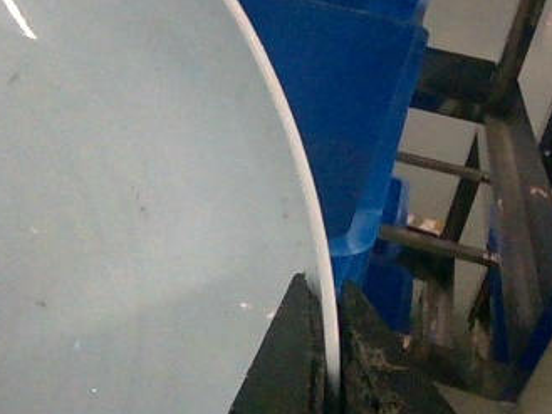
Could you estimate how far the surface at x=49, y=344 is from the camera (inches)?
Maybe 4.8 inches.
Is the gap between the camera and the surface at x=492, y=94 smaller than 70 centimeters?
no
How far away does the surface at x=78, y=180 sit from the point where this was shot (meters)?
Looks like 0.119 meters.
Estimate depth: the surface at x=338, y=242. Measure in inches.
Estimated at 13.9 inches.
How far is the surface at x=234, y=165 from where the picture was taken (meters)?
I'd estimate 0.102 meters.
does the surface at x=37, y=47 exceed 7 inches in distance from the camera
no
